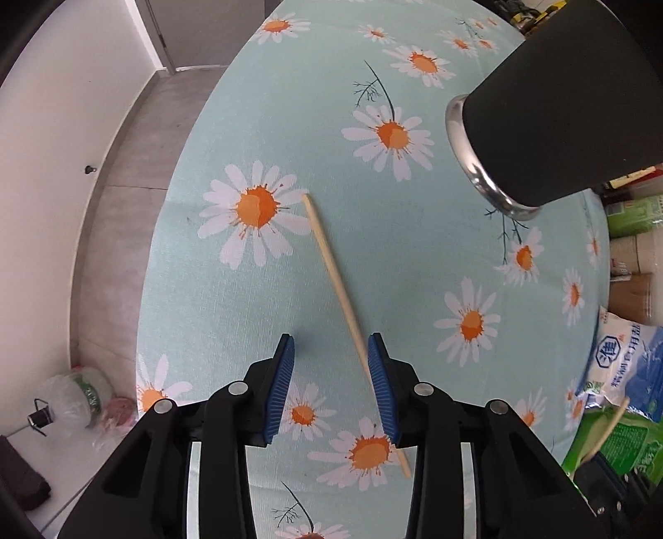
- Give me the direct distance from the spot at pixel (x=439, y=344) to the spot at pixel (x=340, y=304). Measure in cm.
= 6.6
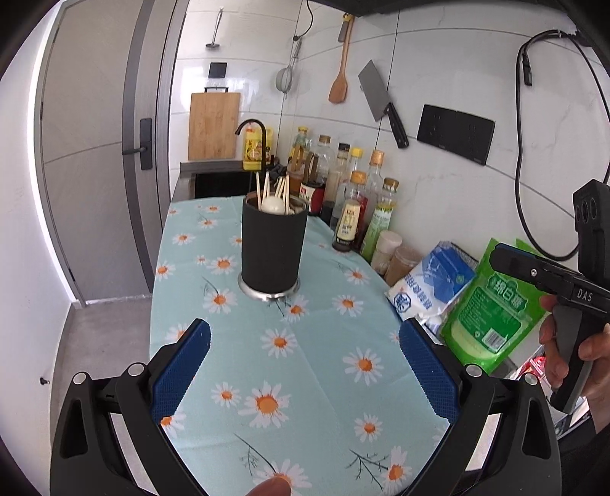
- Give me the direct distance from the spot at pixel (x=289, y=361) to the spot at pixel (x=406, y=99). Measure in cm.
= 58.5
